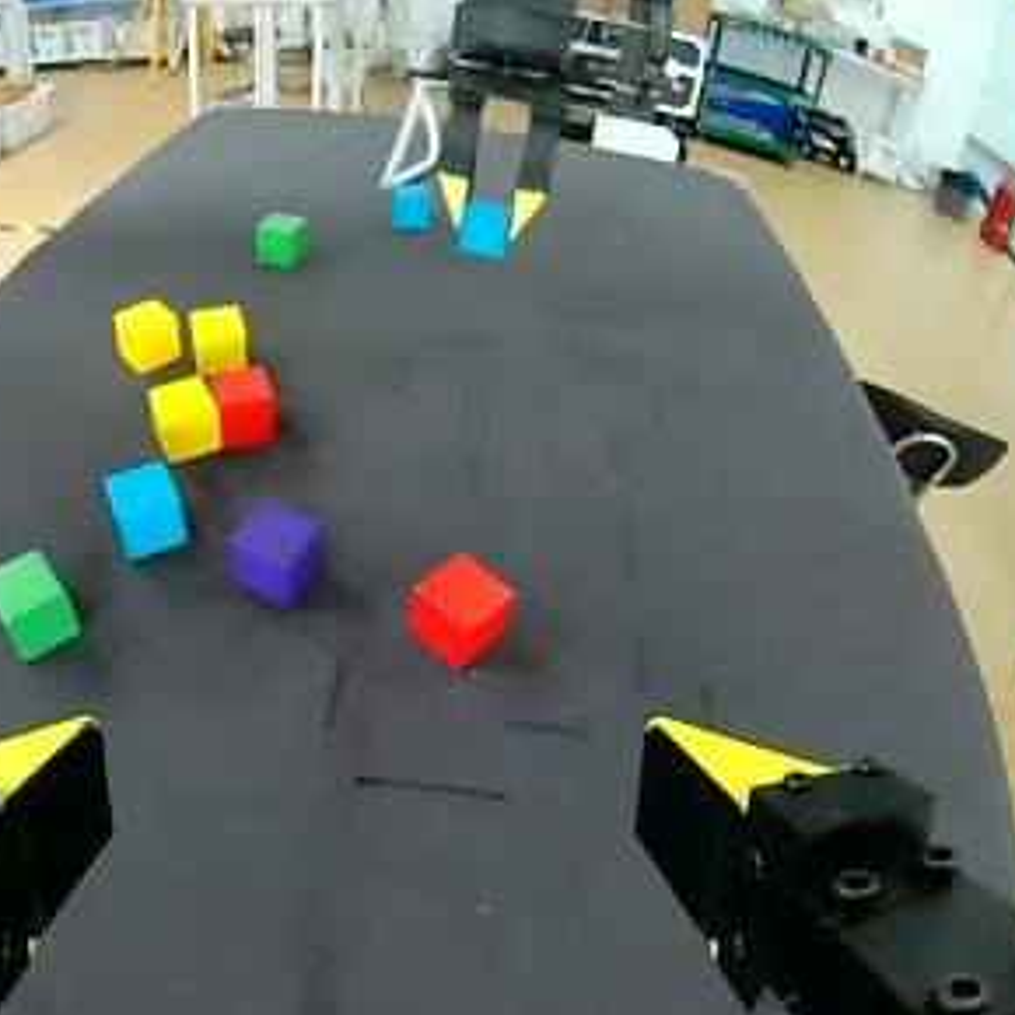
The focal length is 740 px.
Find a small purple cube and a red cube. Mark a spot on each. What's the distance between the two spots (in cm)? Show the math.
Small purple cube: pixel (281, 547), depth ≈ 30.5 cm
Red cube: pixel (460, 610), depth ≈ 29.0 cm
Offset across the image ≈ 7.7 cm
Depth offset = 30.5 - 29.0 = 1.5 cm
Total distance = √(offset across the image² + depth offset²) = √(7.7² + 1.5²) = 7.8 cm
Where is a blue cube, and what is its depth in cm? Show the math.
Location: (141, 495)
Opposite edges: (133, 470), (163, 552)
Apparent span = √((163 - 133)² + (552 - 470)²) = 87 px
Physical span ≈ 4.0 cm
Depth = focal length · physical span / apparent span = 740 · 4.0 / 87 = 34.0 cm
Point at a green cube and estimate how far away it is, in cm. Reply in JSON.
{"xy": [33, 603], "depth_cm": 27.0}
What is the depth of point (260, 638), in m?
0.303
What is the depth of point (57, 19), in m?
3.820
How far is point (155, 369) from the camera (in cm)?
43.8
